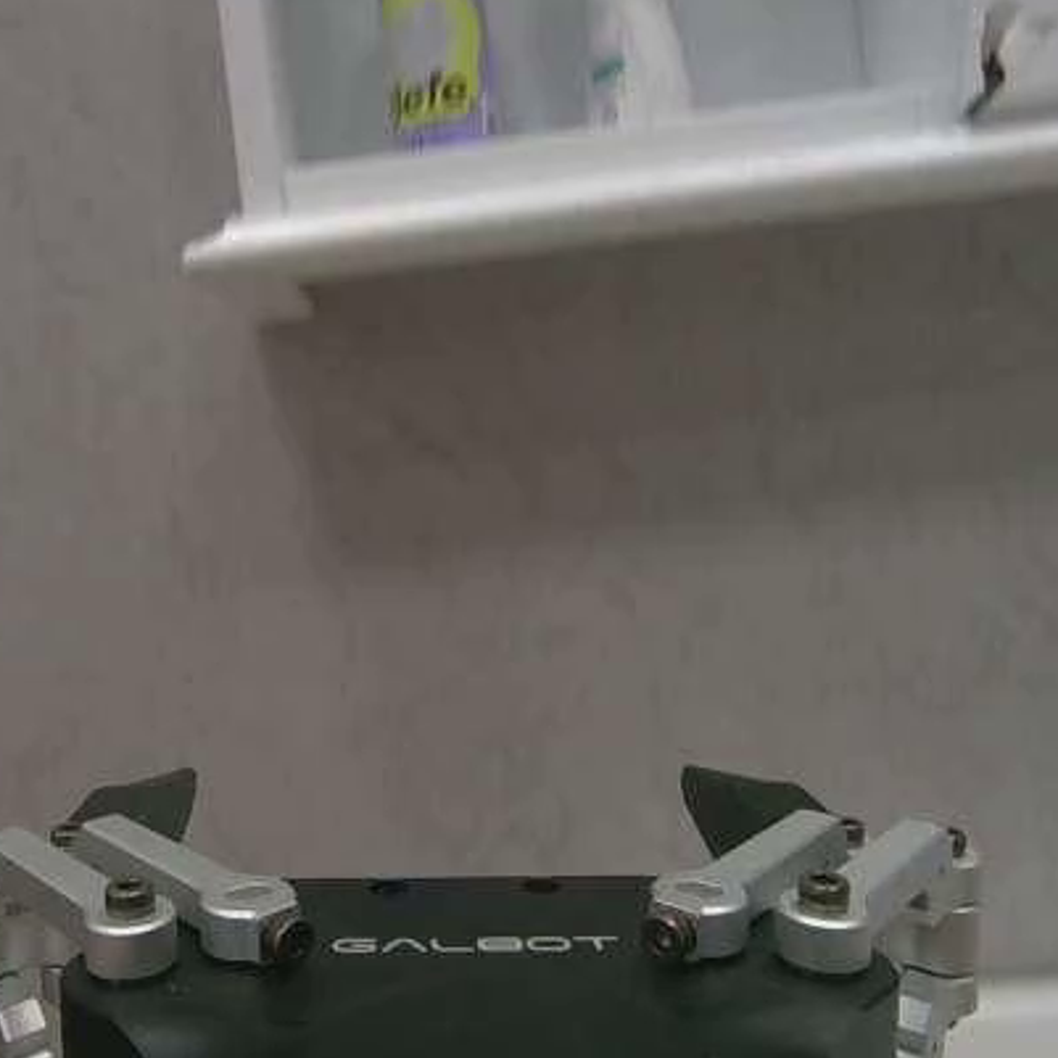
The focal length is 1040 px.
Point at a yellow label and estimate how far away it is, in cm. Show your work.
Position in the image: (431, 22)
Endpoints: (394, 50), (481, 50)
Apparent size = 481 - 394 = 87 px
True size: about 3.6 cm
Distance from the camera = focal length * true size / apparent size = 1040 * 3.6 / 87 = 43.0 cm
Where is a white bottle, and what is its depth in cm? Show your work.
Position in the image: (637, 67)
Endpoints: (590, 16), (672, 11)
Apparent size = sqrt((672 - 590)^2 + (16 - 11)^2) = 82 px
True size: about 3.5 cm
Distance from the camera = focal length * true size / apparent size = 1040 * 3.5 / 82 = 44.4 cm
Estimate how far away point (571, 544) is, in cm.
50.7
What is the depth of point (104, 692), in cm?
53.0
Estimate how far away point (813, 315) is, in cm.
49.2
